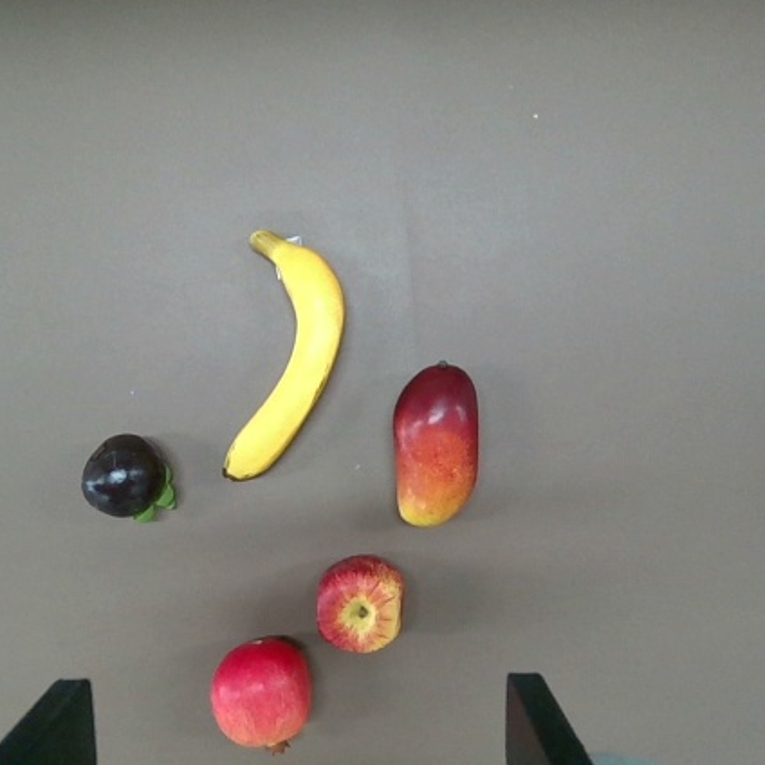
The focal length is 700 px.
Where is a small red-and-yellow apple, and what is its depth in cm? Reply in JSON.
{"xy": [361, 587], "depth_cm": 51.0}
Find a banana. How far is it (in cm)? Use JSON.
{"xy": [313, 285], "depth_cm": 51.7}
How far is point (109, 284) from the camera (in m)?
0.549
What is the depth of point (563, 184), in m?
0.534
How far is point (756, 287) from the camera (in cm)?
53.7
